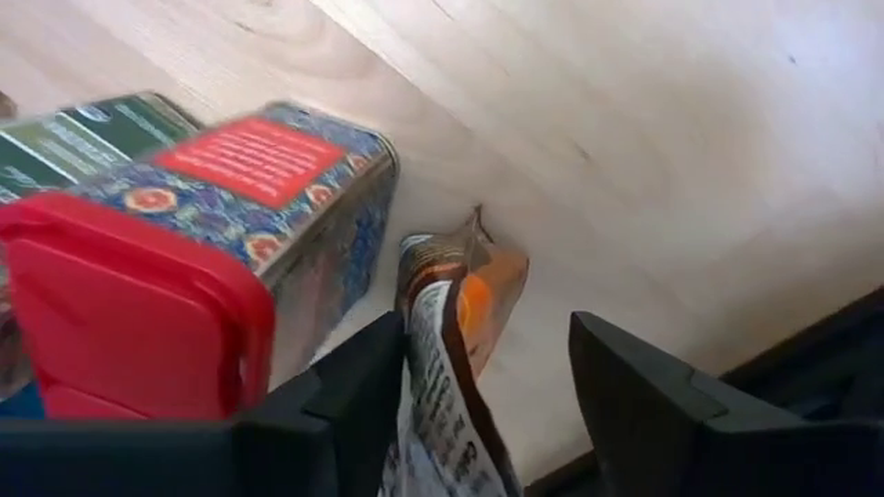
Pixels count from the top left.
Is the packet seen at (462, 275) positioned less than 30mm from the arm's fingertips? Yes
